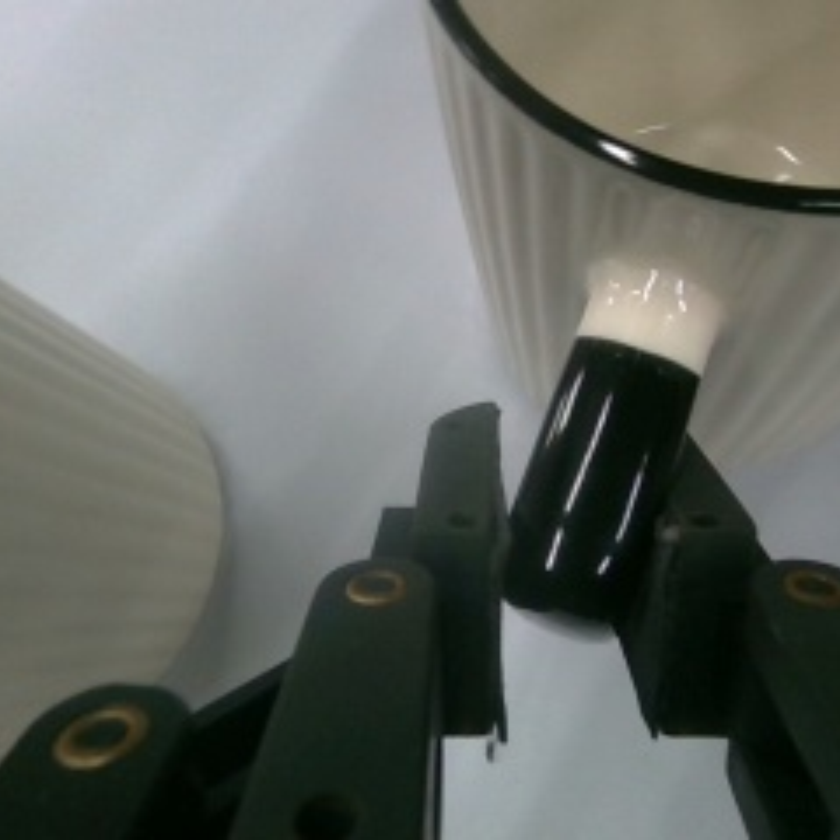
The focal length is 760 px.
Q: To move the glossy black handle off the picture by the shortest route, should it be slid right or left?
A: right
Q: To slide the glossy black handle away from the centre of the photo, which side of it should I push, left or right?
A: left
